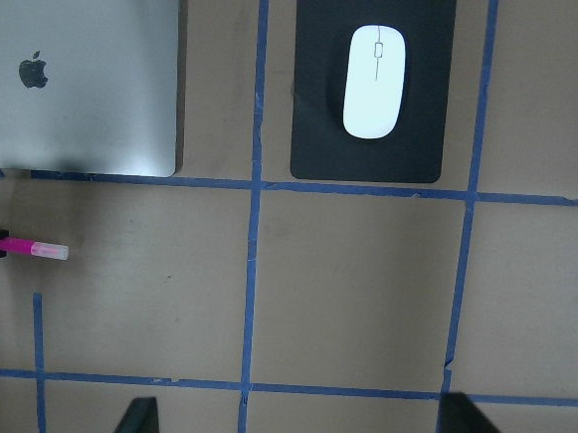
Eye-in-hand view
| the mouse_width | 59 mm. |
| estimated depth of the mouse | 471 mm. |
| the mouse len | 112 mm. |
